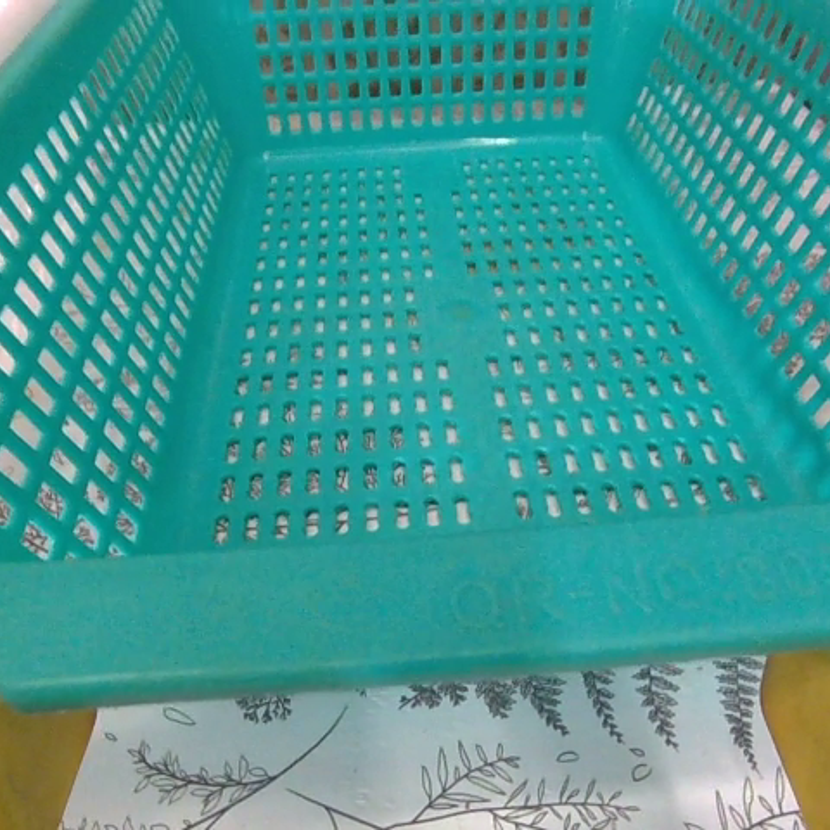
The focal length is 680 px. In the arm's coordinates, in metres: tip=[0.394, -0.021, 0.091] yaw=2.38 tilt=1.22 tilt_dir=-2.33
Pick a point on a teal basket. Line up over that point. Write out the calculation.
Teal basket: at (421, 338)
Spot straight below the gripper: (428, 671)
Gap right in the image ≈ 0.000 m
Gap up in the image ≈ 0.161 m
Image right, in the arm's axes = (cos(yaw), sin(yaw)) = (cos(2.38), sin(2.38)) = (-0.724, 0.690)
Image up, in the arm's axes = (-sin(yaw), cos(yaw)) = (-0.690, -0.724)
Move = gap right · image right + gap up · image up = 0.000 · (-0.724, 0.690) + 0.161 · (-0.690, -0.724) = (-0.111, -0.117) m
New position = tip + move = (0.394, -0.021) + (-0.111, -0.117) = (0.283, -0.138) m
Length of the move = √((-0.111)² + (-0.117)²) = 0.161 m
Lined up to begin with (within 0.02 m)? 0.161 ≥ 0.02, so no
